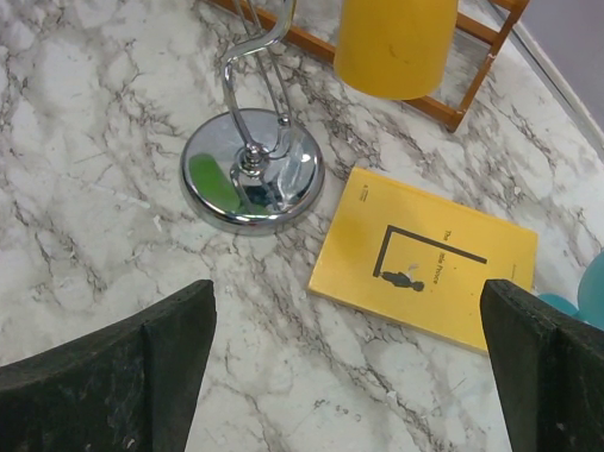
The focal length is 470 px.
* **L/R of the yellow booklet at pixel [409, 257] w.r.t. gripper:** Right
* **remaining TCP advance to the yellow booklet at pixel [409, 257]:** 197 millimetres
